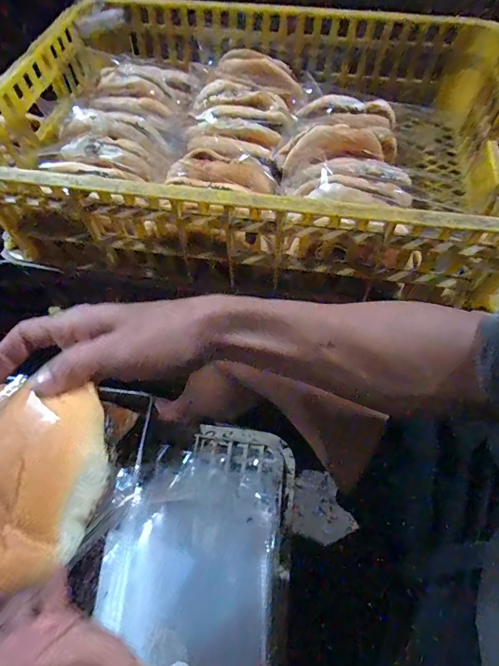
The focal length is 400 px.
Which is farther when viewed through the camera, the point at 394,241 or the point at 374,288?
the point at 374,288

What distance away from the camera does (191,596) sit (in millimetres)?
396

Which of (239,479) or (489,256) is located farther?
(239,479)

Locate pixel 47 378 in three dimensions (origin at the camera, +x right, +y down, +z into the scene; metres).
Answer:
(-0.119, 0.027, 0.233)

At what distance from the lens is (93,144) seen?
0.47m

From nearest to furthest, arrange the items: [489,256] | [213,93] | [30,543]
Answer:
[30,543] < [489,256] < [213,93]

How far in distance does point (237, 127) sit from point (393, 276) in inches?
10.82

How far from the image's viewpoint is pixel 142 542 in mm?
410

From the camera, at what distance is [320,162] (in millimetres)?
438

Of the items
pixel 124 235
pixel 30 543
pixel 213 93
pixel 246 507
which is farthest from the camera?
pixel 213 93

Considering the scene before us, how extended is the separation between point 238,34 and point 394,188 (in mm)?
341

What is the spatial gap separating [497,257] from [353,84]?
42.0 centimetres

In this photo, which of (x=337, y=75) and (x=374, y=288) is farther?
(x=337, y=75)

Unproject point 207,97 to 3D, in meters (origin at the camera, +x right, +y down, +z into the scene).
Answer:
(-0.056, -0.317, 0.535)

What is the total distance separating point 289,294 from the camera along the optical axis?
1.424 feet

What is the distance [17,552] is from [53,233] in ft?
1.07

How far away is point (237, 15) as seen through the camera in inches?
21.81

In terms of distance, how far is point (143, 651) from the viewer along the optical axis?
0.35 m

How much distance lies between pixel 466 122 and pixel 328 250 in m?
0.37

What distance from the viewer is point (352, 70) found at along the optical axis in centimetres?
59.5

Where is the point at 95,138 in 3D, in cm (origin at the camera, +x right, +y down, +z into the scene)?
(-18.6, -23.4, 47.6)

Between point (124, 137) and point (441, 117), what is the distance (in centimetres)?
44.7

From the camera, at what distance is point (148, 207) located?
0.37 meters
